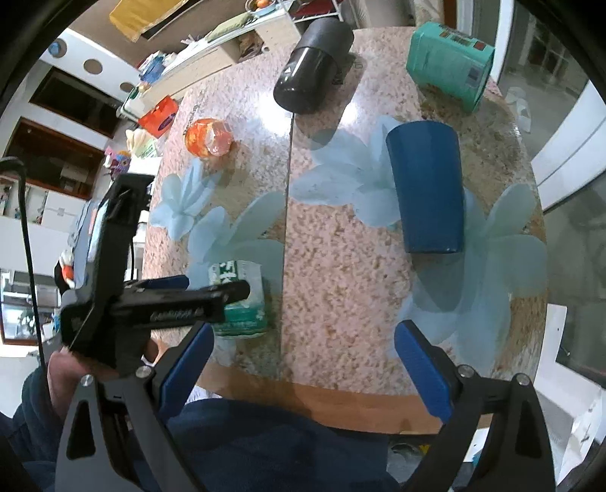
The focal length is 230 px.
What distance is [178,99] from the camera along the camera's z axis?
165.9 centimetres

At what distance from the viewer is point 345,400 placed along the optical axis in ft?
0.728

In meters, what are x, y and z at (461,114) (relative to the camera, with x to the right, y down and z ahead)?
(0.200, -0.184, 0.204)

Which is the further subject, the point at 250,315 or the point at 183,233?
the point at 183,233

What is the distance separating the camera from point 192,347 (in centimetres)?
8.6

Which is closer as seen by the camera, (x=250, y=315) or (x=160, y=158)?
(x=250, y=315)

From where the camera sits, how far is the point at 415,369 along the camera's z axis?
3.39 inches

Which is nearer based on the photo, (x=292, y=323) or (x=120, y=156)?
(x=292, y=323)

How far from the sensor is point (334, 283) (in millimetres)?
244

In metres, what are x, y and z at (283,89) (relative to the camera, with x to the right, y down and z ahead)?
(-0.026, -0.207, 0.231)

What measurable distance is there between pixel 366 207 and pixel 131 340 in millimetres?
245

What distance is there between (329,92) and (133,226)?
0.303 meters

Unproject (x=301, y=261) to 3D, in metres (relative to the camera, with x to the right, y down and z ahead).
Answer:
(-0.004, 0.004, 0.260)

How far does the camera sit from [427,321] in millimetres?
204

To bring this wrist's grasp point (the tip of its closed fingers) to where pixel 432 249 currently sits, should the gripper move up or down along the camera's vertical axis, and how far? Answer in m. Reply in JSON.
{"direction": "up", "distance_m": 0.043}

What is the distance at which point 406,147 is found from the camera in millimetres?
169

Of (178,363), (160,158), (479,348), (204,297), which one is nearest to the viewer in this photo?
(178,363)

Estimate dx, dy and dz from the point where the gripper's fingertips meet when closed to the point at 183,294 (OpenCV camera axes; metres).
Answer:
(-0.085, -0.011, 0.015)

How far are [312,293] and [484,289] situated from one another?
0.188 m

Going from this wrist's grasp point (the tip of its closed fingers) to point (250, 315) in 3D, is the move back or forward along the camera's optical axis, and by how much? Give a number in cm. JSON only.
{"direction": "forward", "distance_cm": 9.2}

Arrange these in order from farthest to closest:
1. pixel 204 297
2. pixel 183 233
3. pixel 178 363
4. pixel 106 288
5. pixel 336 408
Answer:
pixel 183 233
pixel 336 408
pixel 204 297
pixel 106 288
pixel 178 363

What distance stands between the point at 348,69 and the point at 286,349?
40.7cm

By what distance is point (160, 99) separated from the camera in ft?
5.274

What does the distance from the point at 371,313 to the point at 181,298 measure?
17.7cm

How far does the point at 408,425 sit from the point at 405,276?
173 mm

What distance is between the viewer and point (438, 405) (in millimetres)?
62

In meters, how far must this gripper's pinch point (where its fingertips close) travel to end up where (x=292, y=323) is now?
0.133
